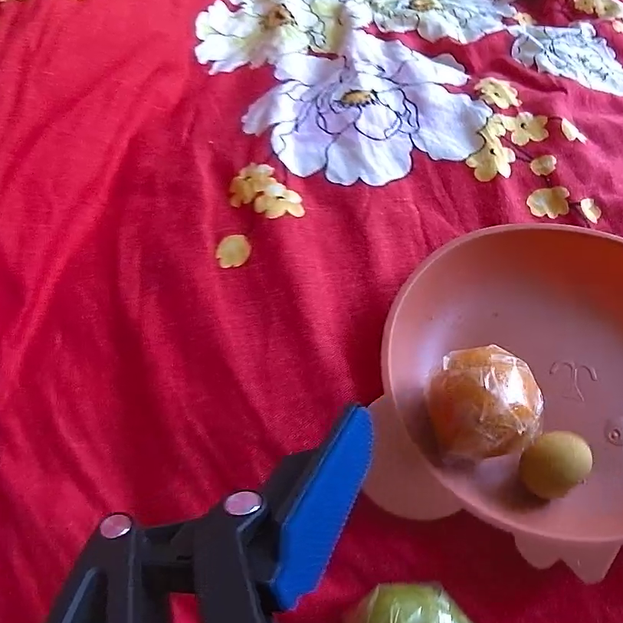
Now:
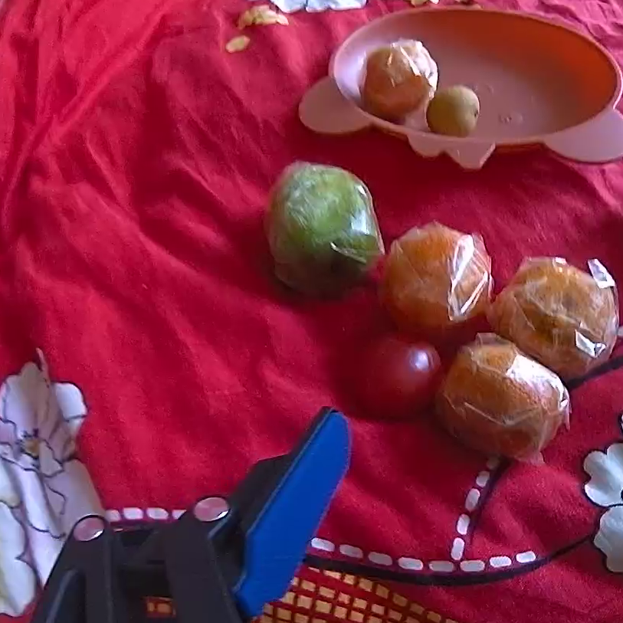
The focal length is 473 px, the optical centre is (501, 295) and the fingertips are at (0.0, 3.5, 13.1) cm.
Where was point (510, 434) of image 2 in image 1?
out of view
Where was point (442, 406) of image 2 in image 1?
out of view
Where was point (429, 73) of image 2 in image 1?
[536, 419]
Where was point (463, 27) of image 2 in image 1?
[556, 256]
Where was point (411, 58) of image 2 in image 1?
[508, 395]
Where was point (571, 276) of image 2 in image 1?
out of view
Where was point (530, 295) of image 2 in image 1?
out of view
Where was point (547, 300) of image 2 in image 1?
out of view
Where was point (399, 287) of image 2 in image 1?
out of view
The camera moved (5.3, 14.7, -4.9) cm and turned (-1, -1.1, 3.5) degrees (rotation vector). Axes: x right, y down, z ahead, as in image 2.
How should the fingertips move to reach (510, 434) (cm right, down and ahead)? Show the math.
Match in image 1: out of view, so can't triangulate
Depth ≈ 13.4 cm
Right of the camera ≈ 0.3 cm
Down from the camera ≈ 4.1 cm
From the fingertips = (right, down, depth) - fingertips = (0.3, 4.1, 13.4) - (0.0, 3.5, 13.1) = (0.3, 0.6, 0.3) cm
Between the fingers? yes
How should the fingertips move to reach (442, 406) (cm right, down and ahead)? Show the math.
Match in image 1: out of view, so can't triangulate
Depth ≈ 14.1 cm
Right of the camera = (x - centre x) × depth / focal length = (442 - 501) × 14.1 / 473 = -1.8 cm
Down from the camera = (y - centre y) × depth / focal length = (406 - 295) × 14.1 / 473 = 3.3 cm
From the fingertips = (right, down, depth) - fingertips = (-1.8, 3.3, 14.1) - (0.0, 3.5, 13.1) = (-1.8, -0.2, 1.0) cm
Between the fingers? maybe
